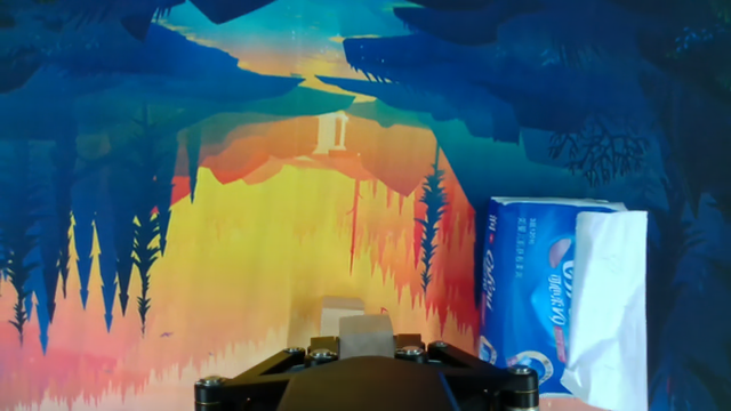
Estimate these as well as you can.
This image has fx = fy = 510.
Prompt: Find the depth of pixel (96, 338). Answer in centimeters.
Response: around 37.5 centimeters

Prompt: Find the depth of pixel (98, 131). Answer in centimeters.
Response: around 35.6 centimeters

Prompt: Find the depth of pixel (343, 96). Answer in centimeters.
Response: around 37.0 centimeters

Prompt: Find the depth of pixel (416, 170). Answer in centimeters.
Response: around 38.3 centimeters

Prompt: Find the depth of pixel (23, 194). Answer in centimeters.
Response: around 35.7 centimeters

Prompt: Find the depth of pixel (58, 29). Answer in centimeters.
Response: around 34.6 centimeters

